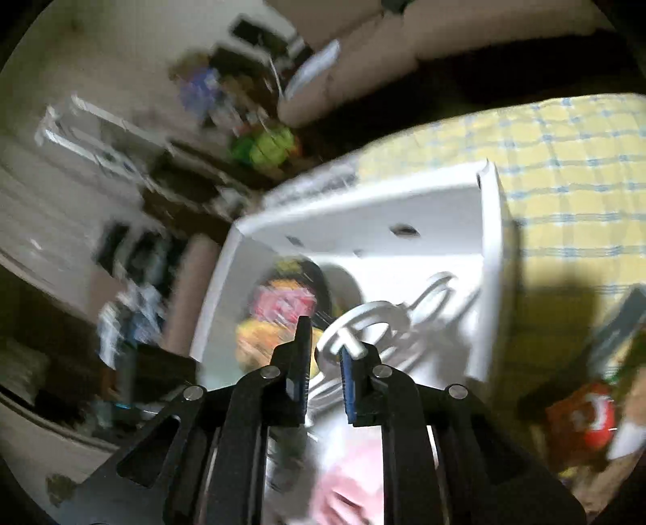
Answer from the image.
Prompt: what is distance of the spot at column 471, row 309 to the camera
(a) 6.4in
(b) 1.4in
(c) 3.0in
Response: a

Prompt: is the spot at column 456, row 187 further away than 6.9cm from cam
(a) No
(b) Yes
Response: b

